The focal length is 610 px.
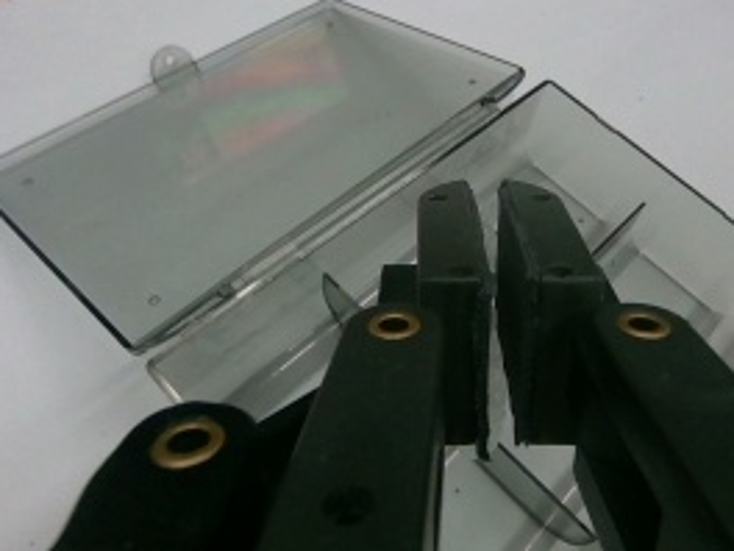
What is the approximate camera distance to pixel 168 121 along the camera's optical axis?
267 millimetres

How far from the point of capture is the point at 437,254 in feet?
0.306

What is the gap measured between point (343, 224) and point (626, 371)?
13.8 cm

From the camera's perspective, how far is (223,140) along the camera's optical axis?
0.264 m

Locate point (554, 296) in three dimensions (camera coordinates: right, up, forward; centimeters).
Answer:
(2.7, -0.3, 8.3)

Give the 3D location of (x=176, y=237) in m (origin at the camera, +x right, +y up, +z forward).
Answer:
(-0.071, 0.014, 0.239)

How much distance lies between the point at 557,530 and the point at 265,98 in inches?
8.37

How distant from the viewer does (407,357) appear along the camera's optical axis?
2.92 inches

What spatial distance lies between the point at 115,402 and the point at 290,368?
57 mm

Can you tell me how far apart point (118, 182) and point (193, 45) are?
0.085m

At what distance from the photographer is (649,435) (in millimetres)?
61

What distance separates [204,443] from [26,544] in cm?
15.7

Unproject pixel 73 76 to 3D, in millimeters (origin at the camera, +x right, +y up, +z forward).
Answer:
(-127, 87, 279)

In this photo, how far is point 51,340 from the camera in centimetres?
21.9

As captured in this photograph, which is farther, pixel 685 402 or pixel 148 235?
pixel 148 235

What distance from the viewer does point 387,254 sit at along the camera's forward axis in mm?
235

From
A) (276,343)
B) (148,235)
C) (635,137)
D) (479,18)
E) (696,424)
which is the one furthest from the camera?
(479,18)

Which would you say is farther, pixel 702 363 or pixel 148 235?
pixel 148 235

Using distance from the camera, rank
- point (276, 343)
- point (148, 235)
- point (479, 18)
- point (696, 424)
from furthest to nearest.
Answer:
point (479, 18) > point (148, 235) > point (276, 343) > point (696, 424)

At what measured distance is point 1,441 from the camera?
20.2cm

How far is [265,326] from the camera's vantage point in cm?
21.0

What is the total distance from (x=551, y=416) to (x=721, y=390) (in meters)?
0.030

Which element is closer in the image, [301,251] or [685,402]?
[685,402]
